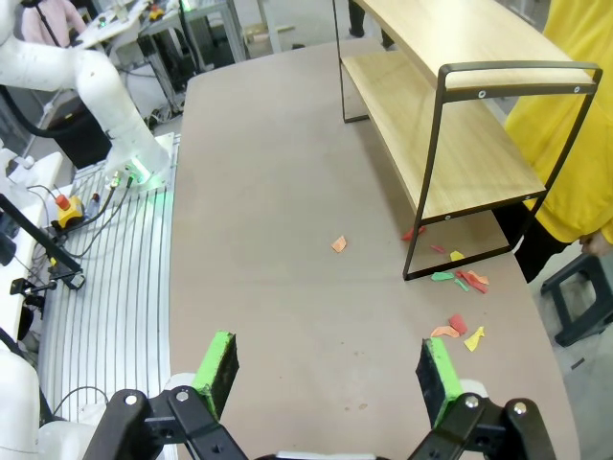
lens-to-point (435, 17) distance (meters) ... 0.32
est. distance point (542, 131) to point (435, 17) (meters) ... 0.32
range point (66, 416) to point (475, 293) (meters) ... 0.89
